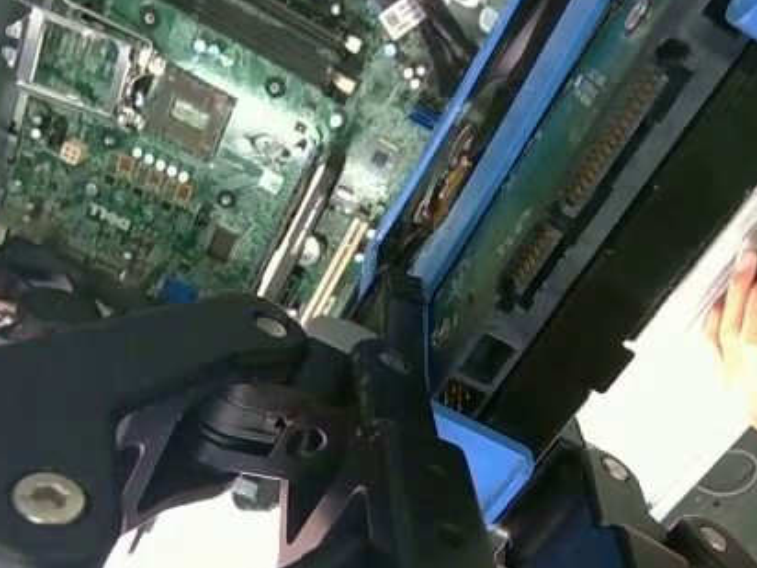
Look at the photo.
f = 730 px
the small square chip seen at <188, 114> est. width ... 40 millimeters
